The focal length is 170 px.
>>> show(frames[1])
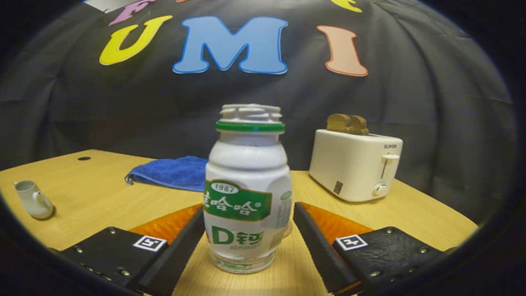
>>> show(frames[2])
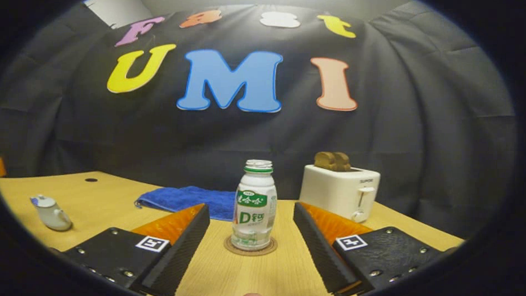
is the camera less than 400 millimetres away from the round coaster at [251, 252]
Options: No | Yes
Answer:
Yes
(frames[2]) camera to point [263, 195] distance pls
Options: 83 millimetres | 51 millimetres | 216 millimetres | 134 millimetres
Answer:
216 millimetres
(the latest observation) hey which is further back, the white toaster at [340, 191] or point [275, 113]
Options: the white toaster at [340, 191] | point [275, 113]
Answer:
point [275, 113]
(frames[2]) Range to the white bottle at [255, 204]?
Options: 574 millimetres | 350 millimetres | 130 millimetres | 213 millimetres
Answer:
213 millimetres
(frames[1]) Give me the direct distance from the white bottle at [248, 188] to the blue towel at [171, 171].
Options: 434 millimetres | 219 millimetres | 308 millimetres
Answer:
308 millimetres
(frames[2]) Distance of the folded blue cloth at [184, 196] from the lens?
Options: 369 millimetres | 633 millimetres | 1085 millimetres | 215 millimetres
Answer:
369 millimetres
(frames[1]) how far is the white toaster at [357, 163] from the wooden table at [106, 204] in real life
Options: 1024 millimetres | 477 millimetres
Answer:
477 millimetres
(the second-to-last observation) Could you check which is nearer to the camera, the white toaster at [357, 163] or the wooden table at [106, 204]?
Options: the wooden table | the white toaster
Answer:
the wooden table
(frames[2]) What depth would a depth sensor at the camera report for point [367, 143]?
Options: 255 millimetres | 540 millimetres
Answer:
540 millimetres
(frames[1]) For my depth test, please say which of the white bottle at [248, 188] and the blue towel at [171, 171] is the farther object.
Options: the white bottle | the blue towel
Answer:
the blue towel
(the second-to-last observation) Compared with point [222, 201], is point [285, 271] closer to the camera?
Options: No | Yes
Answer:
No
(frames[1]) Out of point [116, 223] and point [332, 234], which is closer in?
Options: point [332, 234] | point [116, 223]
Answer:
point [332, 234]
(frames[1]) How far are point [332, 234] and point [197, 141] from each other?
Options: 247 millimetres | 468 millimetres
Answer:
468 millimetres
